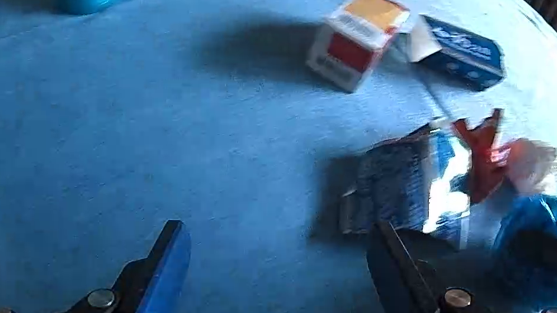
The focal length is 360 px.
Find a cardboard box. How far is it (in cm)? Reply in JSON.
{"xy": [357, 34], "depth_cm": 24.5}
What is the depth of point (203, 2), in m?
0.32
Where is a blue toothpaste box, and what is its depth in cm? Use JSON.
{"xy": [452, 50], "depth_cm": 28.8}
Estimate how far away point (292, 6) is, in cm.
33.9
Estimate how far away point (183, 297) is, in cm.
16.2
